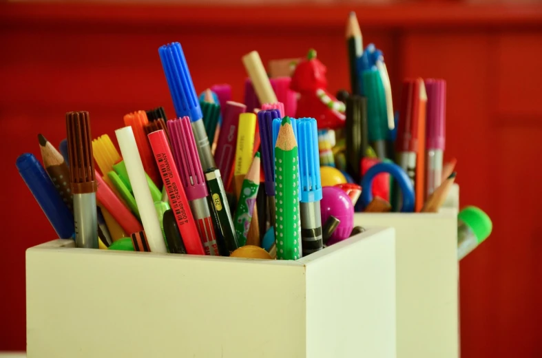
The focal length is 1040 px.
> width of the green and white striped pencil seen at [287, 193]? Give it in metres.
0.009 m
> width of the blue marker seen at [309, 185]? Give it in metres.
0.007 m
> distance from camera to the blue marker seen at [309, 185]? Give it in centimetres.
39.8 cm
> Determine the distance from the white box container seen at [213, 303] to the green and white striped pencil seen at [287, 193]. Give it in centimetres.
5.0 cm
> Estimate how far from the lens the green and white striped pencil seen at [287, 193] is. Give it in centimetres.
38.7 cm
